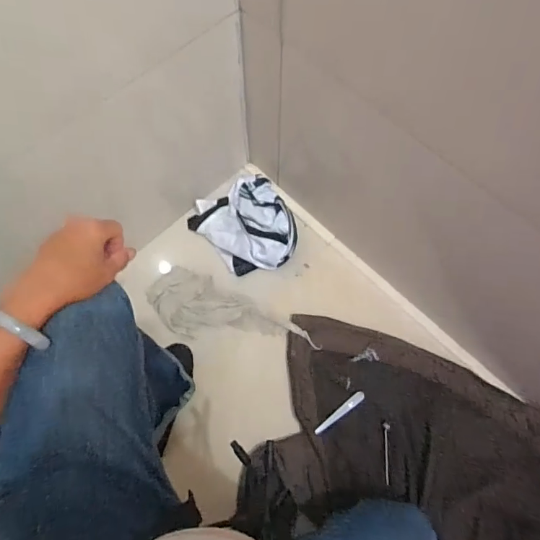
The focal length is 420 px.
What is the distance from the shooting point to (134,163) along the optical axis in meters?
0.876

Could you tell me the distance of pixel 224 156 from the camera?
1008mm

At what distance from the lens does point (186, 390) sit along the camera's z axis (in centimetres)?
74.8

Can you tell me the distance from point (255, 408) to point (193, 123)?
627mm

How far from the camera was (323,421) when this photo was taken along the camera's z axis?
31.59 inches

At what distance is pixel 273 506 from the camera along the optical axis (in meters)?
0.734

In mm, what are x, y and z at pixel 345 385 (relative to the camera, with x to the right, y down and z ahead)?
(151, 231, 839)

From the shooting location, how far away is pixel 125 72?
0.781 m

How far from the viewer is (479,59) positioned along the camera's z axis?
19.83 inches

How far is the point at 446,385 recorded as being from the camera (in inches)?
32.54

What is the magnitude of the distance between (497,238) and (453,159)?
283 mm

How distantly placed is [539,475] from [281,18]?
2.970 ft

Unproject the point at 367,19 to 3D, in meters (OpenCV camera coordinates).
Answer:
(0.129, -0.333, 0.555)

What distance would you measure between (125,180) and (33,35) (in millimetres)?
303

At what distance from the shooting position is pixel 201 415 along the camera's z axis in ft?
2.733

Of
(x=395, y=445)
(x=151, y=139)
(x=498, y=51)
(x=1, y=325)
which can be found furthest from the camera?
(x=151, y=139)

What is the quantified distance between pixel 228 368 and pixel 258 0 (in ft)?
2.151

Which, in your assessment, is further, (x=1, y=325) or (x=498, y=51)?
(x=498, y=51)

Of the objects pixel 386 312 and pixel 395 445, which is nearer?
pixel 395 445

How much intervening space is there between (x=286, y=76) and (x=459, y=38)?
0.290 m

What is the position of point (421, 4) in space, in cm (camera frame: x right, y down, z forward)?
(18.4, -32.1, 50.6)

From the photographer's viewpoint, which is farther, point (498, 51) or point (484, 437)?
point (484, 437)

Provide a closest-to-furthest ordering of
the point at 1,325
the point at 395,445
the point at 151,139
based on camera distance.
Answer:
1. the point at 1,325
2. the point at 395,445
3. the point at 151,139
